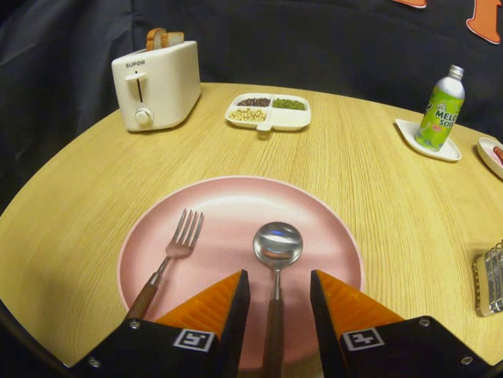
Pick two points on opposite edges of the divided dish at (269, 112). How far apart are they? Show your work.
True size ≈ 15.9 cm
Edge pixels: (226, 112), (310, 112)
Size in the image = 310 - 226 = 84 px
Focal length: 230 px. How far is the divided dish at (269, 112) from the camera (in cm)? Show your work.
Depth = focal length × true size / size in the image = 230 × 15.9 / 84 = 43.5 cm
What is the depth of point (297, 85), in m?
0.670
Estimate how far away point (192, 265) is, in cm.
18.2
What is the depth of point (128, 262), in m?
0.158
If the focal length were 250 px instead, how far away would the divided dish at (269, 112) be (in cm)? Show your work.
Depth = focal length × true size / size in the image = 250 × 15.9 / 84 = 47.3 cm
